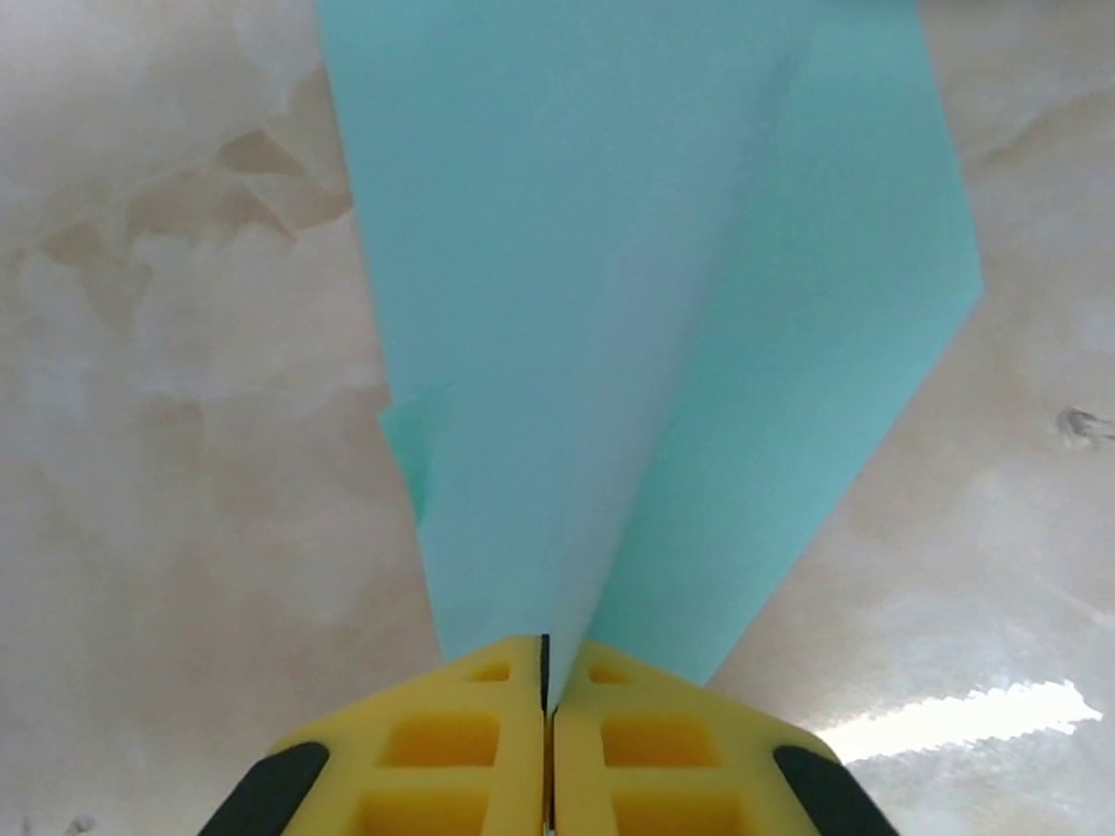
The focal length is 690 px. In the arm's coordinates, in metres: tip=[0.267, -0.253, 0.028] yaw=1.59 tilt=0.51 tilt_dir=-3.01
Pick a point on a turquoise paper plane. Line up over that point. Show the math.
Turquoise paper plane: at (662, 262)
Going straight down, the gripper lands at: (558, 640)
Gap right in the image ≈ 0.017 m
Gap up in the image ≈ 0.062 m
Image right, in the arm's axes = (cos(yaw), sin(yaw)) = (cos(1.59), sin(1.59)) = (-0.019, 1.000)
Image up, in the arm's axes = (-sin(yaw), cos(yaw)) = (-1.000, -0.019)
Move = gap right × image right + gap up × image up = 0.017 × (-0.019, 1.000) + 0.062 × (-1.000, -0.019) = (-0.062, 0.016) m
New position = tip + move = (0.267, -0.253) + (-0.062, 0.016) = (0.205, -0.237) m
Length of the move = √((-0.062)² + 0.016²) = 0.064 m
Lined up before the move (within 0.02 m)? 0.064 ≥ 0.02, so no
